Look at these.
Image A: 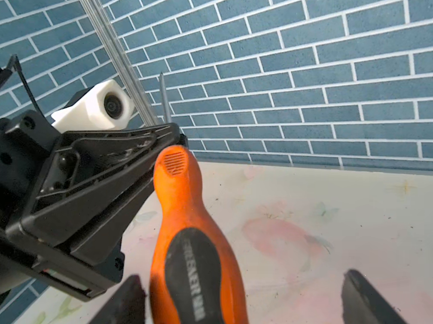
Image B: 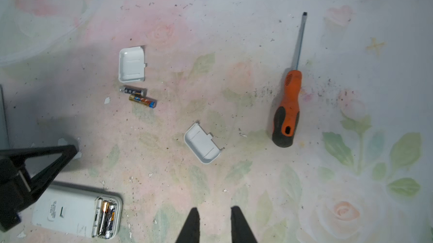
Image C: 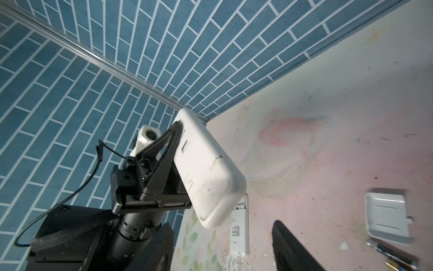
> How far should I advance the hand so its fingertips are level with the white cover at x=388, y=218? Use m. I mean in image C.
0.075 m.
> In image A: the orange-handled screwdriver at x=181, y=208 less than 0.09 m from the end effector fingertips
Yes.
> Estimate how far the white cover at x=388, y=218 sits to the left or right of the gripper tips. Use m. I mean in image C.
Right: 0.226 m.
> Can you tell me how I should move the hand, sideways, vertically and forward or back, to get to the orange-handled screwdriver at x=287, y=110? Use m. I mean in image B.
Right: 0.099 m, up: 0.004 m, forward: 0.133 m.
